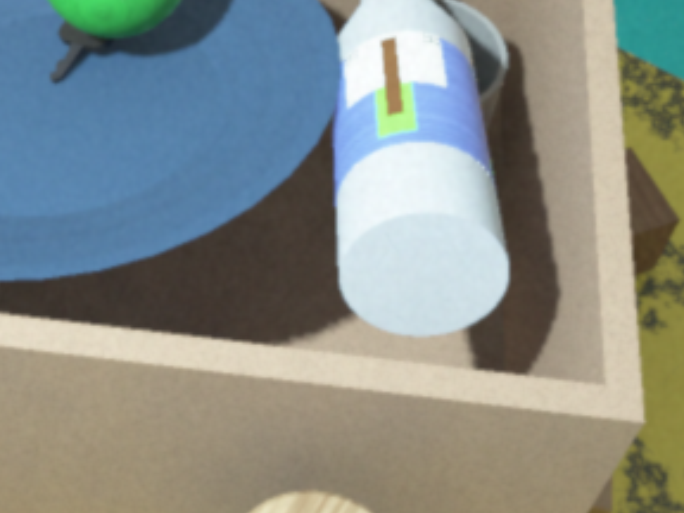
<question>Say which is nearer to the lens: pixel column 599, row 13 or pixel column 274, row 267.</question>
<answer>Pixel column 599, row 13 is closer to the camera.</answer>
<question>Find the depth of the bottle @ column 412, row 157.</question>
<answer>527 mm or so.</answer>
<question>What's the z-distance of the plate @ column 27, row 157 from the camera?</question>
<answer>That's 586 mm.</answer>
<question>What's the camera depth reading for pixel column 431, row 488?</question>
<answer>547 mm, roughly.</answer>
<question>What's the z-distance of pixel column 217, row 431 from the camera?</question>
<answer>Its depth is about 520 mm.</answer>
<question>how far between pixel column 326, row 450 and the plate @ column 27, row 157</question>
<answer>The distance is about 176 mm.</answer>
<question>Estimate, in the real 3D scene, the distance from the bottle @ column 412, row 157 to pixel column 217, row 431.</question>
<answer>I'd say 121 mm.</answer>
